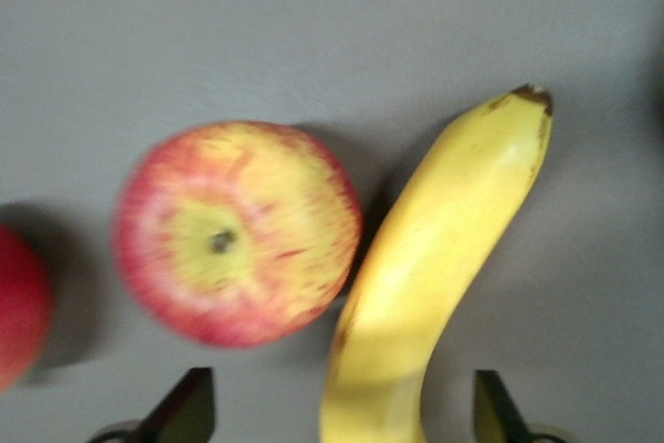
Along the camera's left-right direction, which way would the apple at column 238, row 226 have to move to get farther from the banana: right or left?
Left.

Which way would a fan aimed from the banana at the apple push the air, right or left as seen by the camera?
Left.

